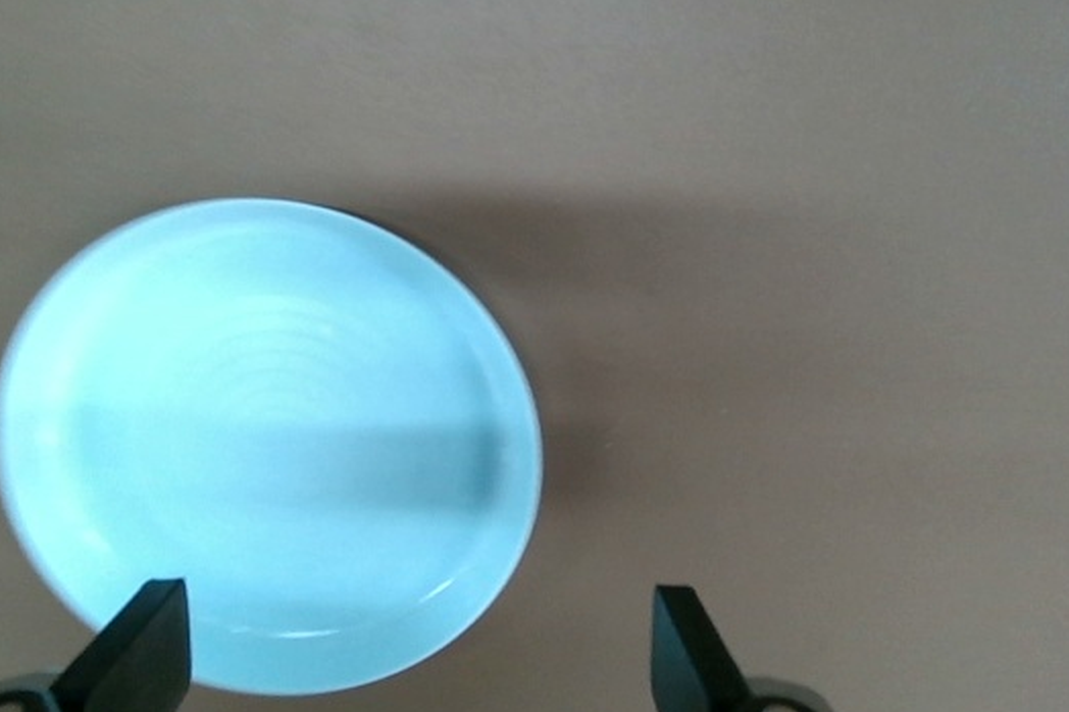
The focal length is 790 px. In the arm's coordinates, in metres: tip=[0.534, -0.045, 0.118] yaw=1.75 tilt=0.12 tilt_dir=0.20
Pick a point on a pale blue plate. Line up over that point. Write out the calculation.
Pale blue plate: at (260, 404)
Going straight down, the gripper lands at: (445, 409)
Gap right in the picture ≈ -0.066 m
Gap up in the picture ≈ 0.001 m
Picture right, in the arm's axes = (cos(yaw), sin(yaw)) = (cos(1.75), sin(1.75)) = (-0.178, 0.984)
Picture up, in the arm's axes = (-sin(yaw), cos(yaw)) = (-0.984, -0.178)
Move = gap right * picture right + gap up * picture up = -0.066 * (-0.178, 0.984) + 0.001 * (-0.984, -0.178) = (0.011, -0.065) m
New position = tip + move = (0.534, -0.045) + (0.011, -0.065) = (0.545, -0.110) m
Length of the move = sqrt(0.011^2 + (-0.065)^2) = 0.066 m
Lined up before moving (within 0.02 m)? 0.066 >= 0.02, so no
